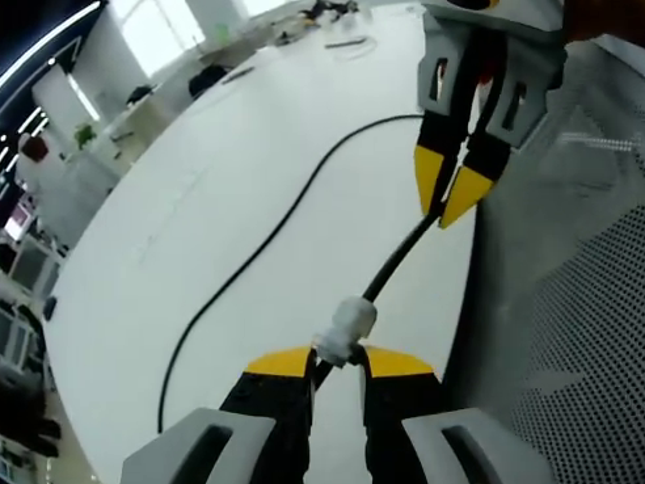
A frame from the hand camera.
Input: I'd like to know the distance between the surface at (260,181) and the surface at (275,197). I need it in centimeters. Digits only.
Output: 7
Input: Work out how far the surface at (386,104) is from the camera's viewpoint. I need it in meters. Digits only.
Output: 0.50
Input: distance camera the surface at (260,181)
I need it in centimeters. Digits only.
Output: 49
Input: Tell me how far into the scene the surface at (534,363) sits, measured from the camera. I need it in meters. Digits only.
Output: 0.19
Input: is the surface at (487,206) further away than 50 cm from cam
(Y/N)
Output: N
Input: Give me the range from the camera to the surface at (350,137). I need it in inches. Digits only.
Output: 19
